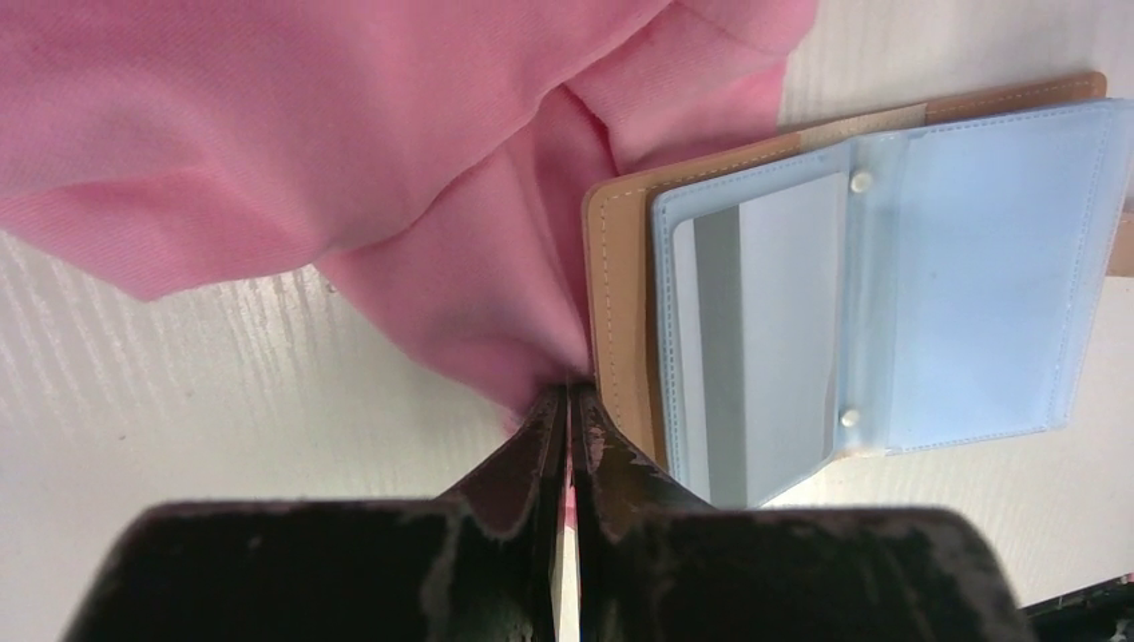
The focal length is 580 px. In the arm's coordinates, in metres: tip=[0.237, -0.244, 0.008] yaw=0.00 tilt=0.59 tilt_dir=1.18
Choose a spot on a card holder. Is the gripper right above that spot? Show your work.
Card holder: at (966, 213)
Where the gripper would land: (566, 390)
Error right in the picture ~ 0.102 m
Error up in the picture ~ 0.045 m
Picture right, in the arm's axes = (cos(yaw), sin(yaw)) = (cos(0.00), sin(0.00)) = (1.000, 0.000)
Picture up, in the arm's axes = (-sin(yaw), cos(yaw)) = (0.000, 1.000)
Move = error right * picture right + error up * picture up = 0.102 * (1.000, 0.000) + 0.045 * (0.000, 1.000) = (0.102, 0.045) m
New position = tip + move = (0.237, -0.244) + (0.102, 0.045) = (0.339, -0.199) m
Distance to move = sqrt(0.102**2 + 0.045**2) = 0.111 m
Lined up (within 0.02 m)? 0.111 >= 0.02, so no
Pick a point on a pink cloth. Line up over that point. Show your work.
Pink cloth: at (380, 139)
Where the gripper would land: (566, 390)
Error right in the picture ~ -0.038 m
Error up in the picture ~ 0.064 m
Picture right, in the arm's axes = (cos(yaw), sin(yaw)) = (cos(0.00), sin(0.00)) = (1.000, 0.000)
Picture up, in the arm's axes = (-sin(yaw), cos(yaw)) = (0.000, 1.000)
Move = error right * picture right + error up * picture up = -0.038 * (1.000, 0.000) + 0.064 * (0.000, 1.000) = (-0.038, 0.064) m
New position = tip + move = (0.237, -0.244) + (-0.038, 0.064) = (0.199, -0.180) m
Distance to move = sqrt((-0.038)**2 + 0.064**2) = 0.074 m
Already lined up (within 0.02 m)? 0.074 >= 0.02, so no
